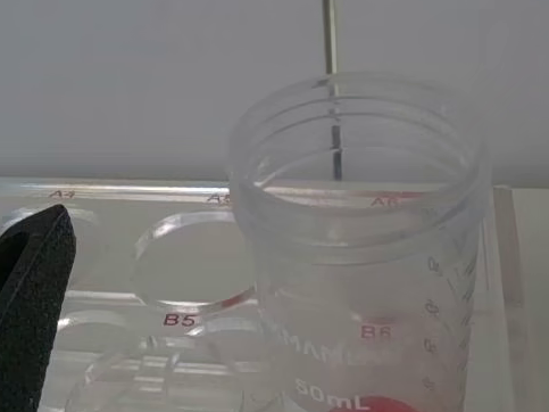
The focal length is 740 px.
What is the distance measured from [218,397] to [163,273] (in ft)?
0.189

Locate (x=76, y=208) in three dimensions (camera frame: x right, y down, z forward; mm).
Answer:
(-75, 1, 283)

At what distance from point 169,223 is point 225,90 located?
0.054 metres

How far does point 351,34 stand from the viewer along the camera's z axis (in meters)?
0.259

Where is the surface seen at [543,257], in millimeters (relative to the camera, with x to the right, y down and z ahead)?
(92, 18, 247)

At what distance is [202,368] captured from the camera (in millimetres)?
216

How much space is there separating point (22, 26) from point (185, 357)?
13.9cm

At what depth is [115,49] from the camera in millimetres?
273

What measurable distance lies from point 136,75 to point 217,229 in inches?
2.56

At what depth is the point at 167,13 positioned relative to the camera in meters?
0.262

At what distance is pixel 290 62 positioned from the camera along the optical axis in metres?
0.267

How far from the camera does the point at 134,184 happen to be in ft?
0.967

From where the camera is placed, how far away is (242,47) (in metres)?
0.266

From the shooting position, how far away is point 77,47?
275mm

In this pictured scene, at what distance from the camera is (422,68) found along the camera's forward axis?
26.3cm

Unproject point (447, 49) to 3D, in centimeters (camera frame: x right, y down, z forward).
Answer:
(6.1, -5.4, 25.7)

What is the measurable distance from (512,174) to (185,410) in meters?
0.159

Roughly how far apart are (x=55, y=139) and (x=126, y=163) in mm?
30
